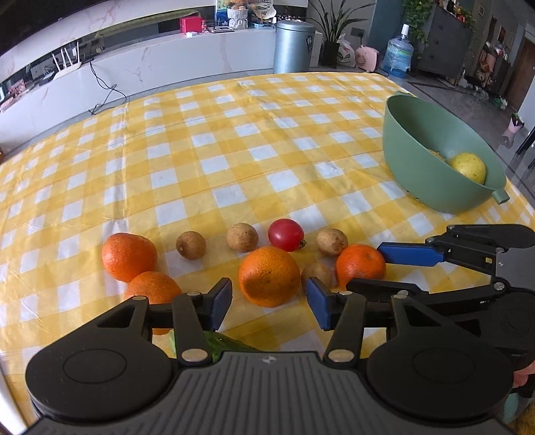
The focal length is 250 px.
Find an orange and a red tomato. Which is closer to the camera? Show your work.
Orange: pixel (268, 274), depth ≈ 17.3 cm
Red tomato: pixel (285, 233), depth ≈ 21.2 cm
Comparison: 17.3 < 21.2
Closer to the camera: orange
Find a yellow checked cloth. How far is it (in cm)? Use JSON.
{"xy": [209, 157], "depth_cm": 29.5}
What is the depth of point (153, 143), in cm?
30.9
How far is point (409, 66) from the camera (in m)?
1.844
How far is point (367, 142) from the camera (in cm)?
34.3
